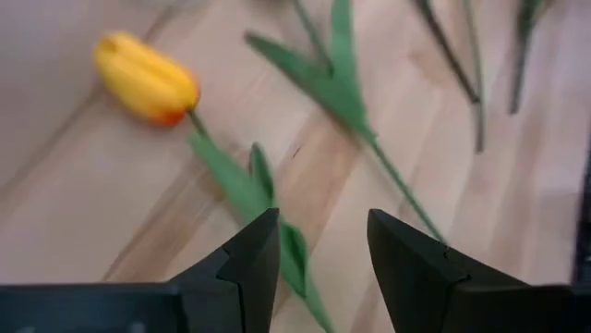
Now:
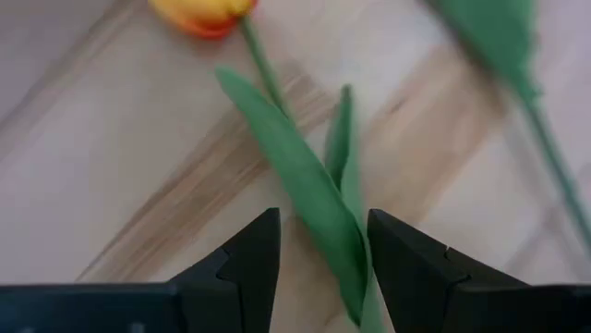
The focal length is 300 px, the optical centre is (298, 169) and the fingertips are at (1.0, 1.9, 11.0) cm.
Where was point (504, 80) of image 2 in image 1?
[355, 128]
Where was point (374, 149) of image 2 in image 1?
[286, 183]
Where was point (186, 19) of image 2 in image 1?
[153, 111]
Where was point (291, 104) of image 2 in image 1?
[231, 158]
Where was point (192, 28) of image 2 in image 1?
[156, 116]
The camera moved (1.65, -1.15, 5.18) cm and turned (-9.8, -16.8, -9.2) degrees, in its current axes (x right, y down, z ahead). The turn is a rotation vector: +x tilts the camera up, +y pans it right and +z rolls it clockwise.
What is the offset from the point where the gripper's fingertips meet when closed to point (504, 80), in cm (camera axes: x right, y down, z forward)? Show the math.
Match in image 1: (355, 128)
Lens distortion: small, but the parallax is too slight for a reliable depth
Depth by eye: about 15.5 cm
Right of the camera: about 10.8 cm
Down from the camera: about -4.7 cm
Offset = (right, down, depth) - fingertips = (10.8, -4.7, 15.5) - (1.0, 1.9, 11.0) = (9.8, -6.6, 4.5) cm
Between the fingers? no
